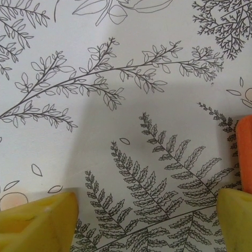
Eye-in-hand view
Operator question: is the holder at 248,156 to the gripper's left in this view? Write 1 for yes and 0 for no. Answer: 0
